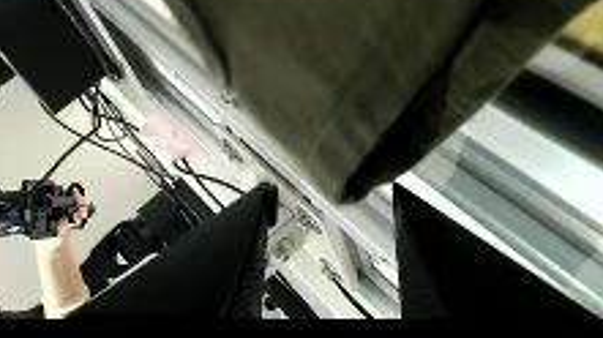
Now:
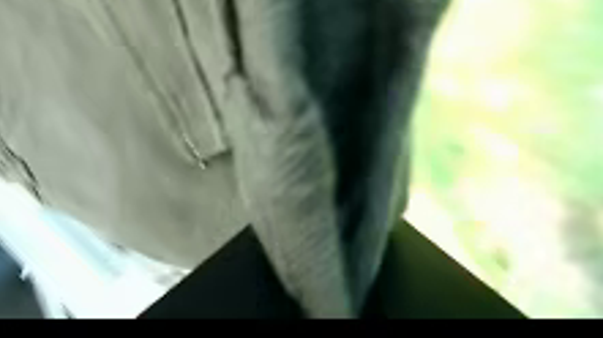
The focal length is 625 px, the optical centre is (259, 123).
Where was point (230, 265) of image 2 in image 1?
on the gripper
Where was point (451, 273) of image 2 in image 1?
on the gripper
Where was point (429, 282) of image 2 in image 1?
on the gripper
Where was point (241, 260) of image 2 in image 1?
on the gripper
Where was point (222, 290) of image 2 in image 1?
on the gripper
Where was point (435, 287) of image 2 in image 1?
on the gripper
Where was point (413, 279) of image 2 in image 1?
on the gripper
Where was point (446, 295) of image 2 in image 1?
on the gripper
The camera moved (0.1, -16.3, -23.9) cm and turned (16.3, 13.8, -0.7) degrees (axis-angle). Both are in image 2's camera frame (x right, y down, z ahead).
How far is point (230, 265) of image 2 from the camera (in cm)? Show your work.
Match in image 1: it moves with the camera, so can't triangulate
Depth by eye ≈ 11.6 cm
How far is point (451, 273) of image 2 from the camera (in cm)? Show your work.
Match in image 1: it moves with the camera, so can't triangulate
Depth by eye ≈ 11.3 cm
